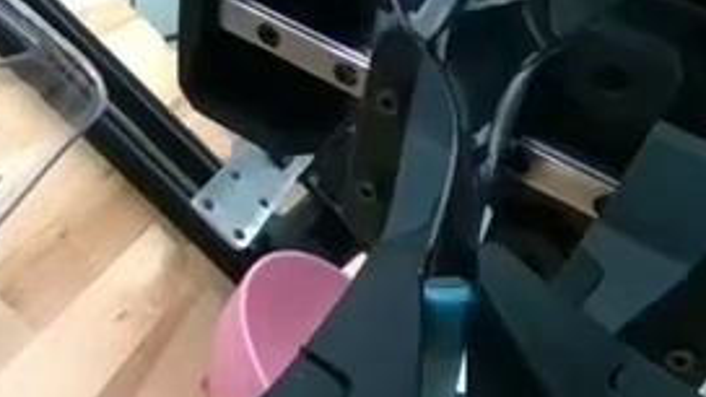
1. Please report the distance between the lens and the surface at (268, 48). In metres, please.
about 0.187 meters
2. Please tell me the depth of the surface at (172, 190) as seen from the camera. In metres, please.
about 0.583 meters
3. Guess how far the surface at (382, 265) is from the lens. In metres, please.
about 0.098 meters
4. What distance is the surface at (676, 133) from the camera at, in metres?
about 0.137 meters
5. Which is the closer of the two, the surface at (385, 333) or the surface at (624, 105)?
the surface at (385, 333)
